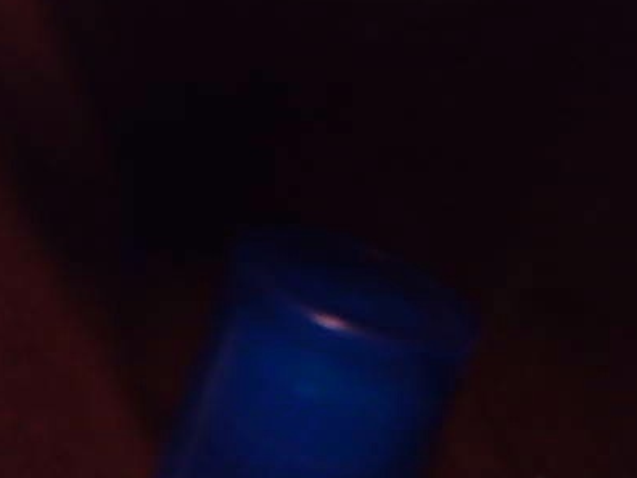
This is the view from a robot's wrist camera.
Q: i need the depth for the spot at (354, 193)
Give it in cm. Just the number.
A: 12.5
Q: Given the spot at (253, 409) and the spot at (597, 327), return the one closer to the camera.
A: spot at (253, 409)
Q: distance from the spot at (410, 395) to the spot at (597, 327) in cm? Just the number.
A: 4.6
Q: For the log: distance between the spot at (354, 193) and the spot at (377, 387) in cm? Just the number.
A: 4.0
